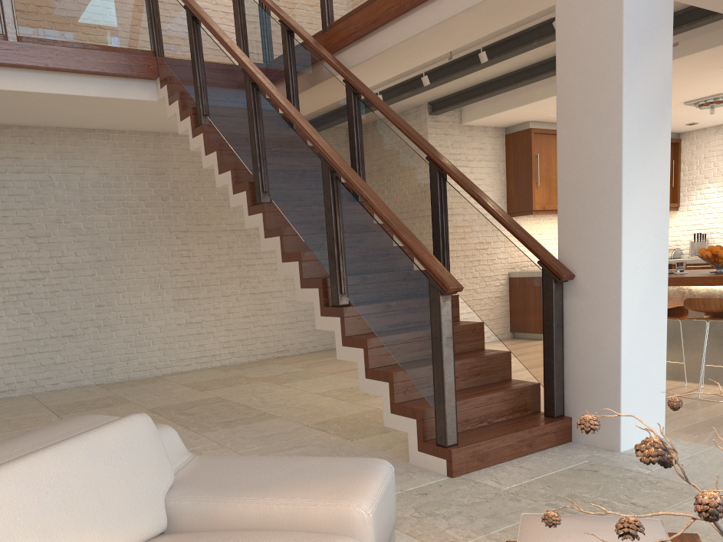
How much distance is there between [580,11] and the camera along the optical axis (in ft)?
13.1

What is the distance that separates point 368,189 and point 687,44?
3.98 m

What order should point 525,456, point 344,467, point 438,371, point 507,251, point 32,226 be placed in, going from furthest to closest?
1. point 32,226
2. point 507,251
3. point 525,456
4. point 438,371
5. point 344,467

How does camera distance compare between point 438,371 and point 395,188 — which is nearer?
point 438,371

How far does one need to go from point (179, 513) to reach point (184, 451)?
37cm

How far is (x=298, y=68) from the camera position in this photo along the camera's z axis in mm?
6474

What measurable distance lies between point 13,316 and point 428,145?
197 inches

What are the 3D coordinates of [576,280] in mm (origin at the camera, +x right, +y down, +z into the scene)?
(1286, 62, 4046)

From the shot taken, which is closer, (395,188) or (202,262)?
(395,188)

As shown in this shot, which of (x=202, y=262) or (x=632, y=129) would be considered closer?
(x=632, y=129)

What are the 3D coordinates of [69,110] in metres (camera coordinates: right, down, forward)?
(-2.89, -1.55, 7.01)

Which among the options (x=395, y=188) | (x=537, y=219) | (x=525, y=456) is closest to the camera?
(x=525, y=456)

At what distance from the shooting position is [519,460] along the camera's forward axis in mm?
3777

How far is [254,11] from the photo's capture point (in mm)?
7109

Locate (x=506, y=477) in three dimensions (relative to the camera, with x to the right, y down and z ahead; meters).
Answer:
(0.79, 1.11, 3.48)

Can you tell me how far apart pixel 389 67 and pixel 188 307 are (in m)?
3.87

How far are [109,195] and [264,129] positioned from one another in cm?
353

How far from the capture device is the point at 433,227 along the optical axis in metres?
4.96

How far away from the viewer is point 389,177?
5429mm

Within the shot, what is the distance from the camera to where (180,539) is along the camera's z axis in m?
1.93

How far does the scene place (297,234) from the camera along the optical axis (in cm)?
504

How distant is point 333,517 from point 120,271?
21.8 feet

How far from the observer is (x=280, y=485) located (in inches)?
82.9
